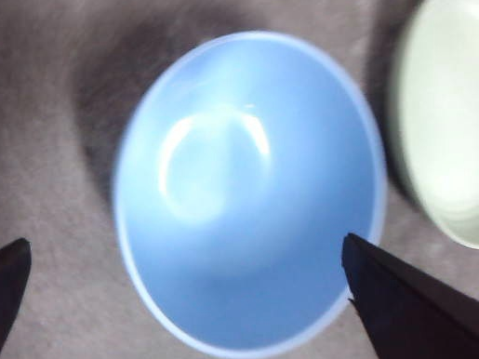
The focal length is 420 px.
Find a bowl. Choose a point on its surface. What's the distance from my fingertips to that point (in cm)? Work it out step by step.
Where the fingertips would meet: at (191, 247), depth ≈ 12.3 cm
Bowl: at (247, 192), depth ≈ 23.6 cm
Ahead = object depth - fingertip depth = 23.6 - 12.3 = 11.3 cm
Right of the fingertips ≈ 3.2 cm
Down from the fingertips ≈ -0.4 cm
Total distance = √(ahead² + right² + down²) = √(11.3² + 3.2² + (-0.4)²) = 11.8 cm
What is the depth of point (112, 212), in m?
0.210
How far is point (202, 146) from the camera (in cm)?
22.2
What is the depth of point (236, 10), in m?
0.239
